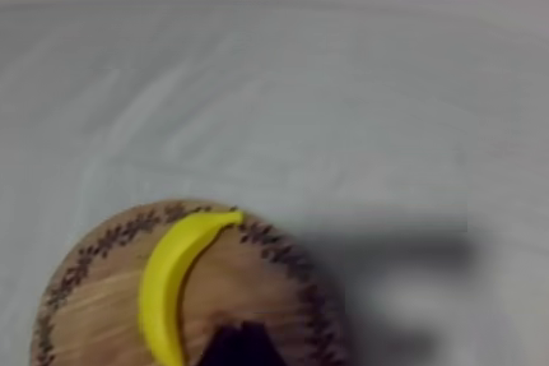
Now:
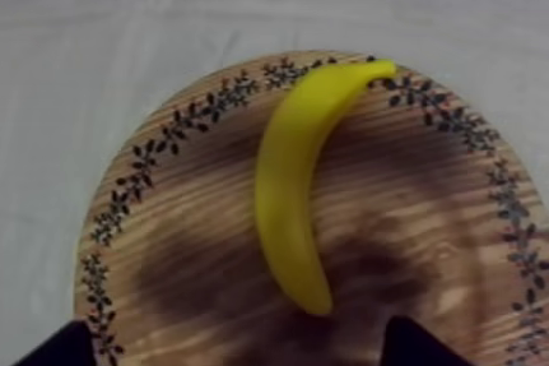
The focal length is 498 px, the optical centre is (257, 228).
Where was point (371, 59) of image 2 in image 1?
[232, 209]
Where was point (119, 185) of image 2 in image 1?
[68, 273]
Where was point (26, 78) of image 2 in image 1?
[19, 185]
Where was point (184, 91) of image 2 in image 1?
[115, 216]
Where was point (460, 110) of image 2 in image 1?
[288, 248]
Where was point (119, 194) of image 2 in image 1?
[67, 279]
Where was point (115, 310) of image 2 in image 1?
[55, 354]
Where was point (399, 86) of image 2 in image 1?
[248, 229]
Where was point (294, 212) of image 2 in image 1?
[162, 306]
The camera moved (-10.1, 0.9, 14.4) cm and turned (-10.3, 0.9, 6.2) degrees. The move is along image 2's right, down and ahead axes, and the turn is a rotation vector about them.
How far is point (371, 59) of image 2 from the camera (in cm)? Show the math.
Same point in image 1: (232, 209)
Lens distortion: too large to triangulate
Estimated depth ~ 27.8 cm
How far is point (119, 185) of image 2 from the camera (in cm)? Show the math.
Same point in image 1: (68, 273)
Lens distortion: too large to triangulate
Estimated depth ~ 31.4 cm
